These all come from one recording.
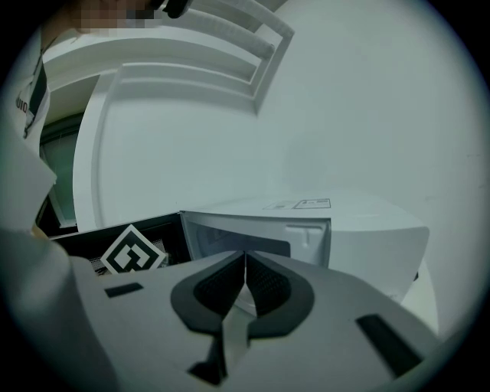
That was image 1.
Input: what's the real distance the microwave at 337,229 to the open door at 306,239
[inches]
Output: 1.8 inches
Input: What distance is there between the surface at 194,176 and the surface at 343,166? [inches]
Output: 26.3 inches
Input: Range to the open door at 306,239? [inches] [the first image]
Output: 4.1 inches
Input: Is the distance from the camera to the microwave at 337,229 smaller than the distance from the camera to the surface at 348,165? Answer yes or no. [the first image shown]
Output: yes
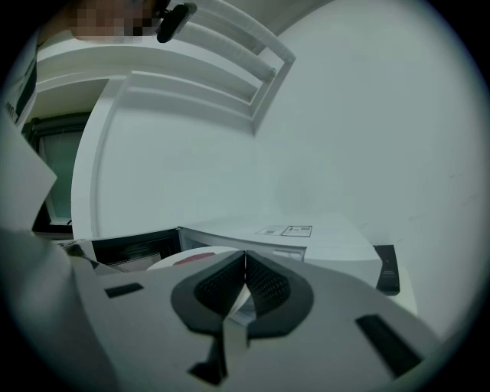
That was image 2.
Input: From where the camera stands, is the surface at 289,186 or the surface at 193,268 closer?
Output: the surface at 193,268
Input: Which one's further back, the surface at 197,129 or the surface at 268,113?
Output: the surface at 268,113
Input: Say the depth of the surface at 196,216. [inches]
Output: 21.4 inches
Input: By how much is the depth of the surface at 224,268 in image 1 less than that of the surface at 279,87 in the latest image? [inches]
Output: 23.2 inches
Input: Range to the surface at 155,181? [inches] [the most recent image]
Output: 17.6 inches
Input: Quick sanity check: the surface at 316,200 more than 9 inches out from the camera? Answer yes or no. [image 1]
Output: no
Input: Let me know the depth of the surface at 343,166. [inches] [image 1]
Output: 15.6 inches
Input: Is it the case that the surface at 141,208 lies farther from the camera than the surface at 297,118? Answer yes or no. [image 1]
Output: no
